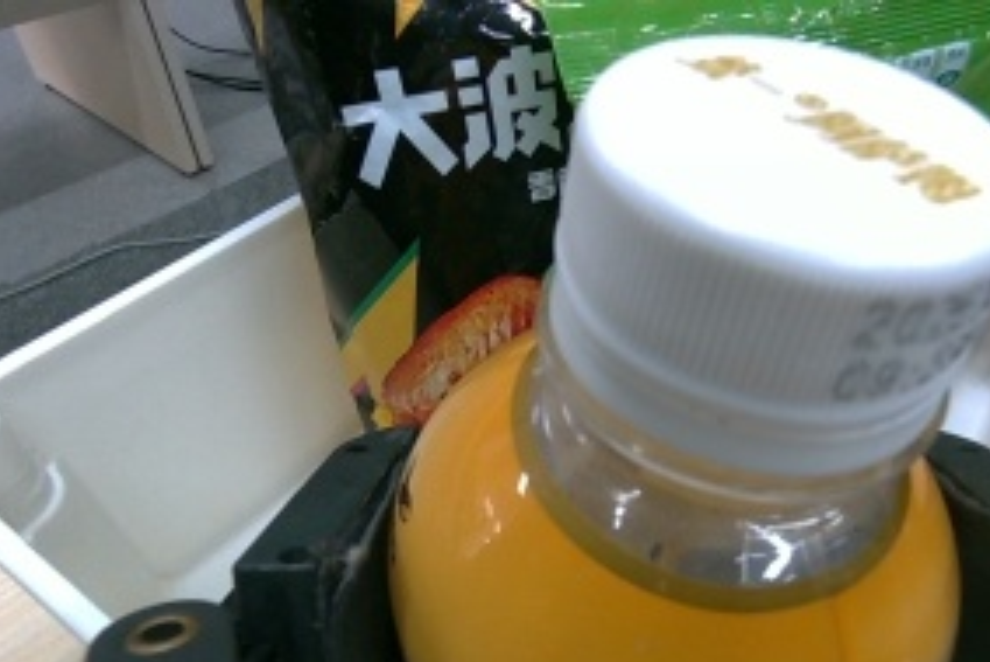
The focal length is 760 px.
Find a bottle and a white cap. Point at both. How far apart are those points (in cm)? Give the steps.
Bottle: at (676, 562), depth ≈ 6.3 cm
White cap: at (795, 229), depth ≈ 4.5 cm
Offset in the image plane ≈ 2.4 cm
Depth offset = 6.3 - 4.5 = 1.8 cm
Distance = √(offset in the image plane² + depth offset²) = √(2.4² + 1.8²) = 3.0 cm
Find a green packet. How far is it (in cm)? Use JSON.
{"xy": [949, 40], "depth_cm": 16.7}
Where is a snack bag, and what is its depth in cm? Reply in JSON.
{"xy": [414, 85], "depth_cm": 15.1}
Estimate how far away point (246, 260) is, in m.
0.193
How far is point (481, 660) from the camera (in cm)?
6.9
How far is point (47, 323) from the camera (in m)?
1.200
